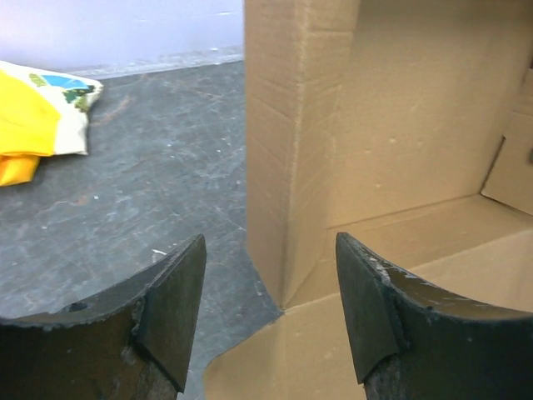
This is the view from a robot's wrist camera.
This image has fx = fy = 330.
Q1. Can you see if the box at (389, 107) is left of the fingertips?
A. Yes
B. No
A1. B. No

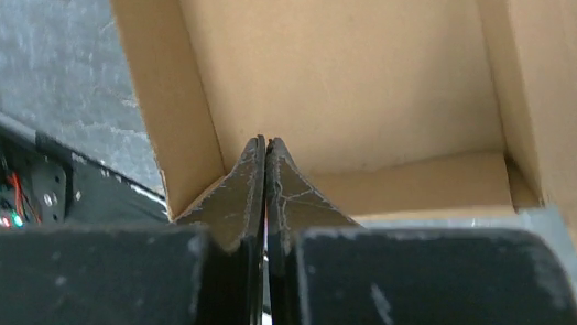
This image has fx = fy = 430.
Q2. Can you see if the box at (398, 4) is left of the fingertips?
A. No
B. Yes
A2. A. No

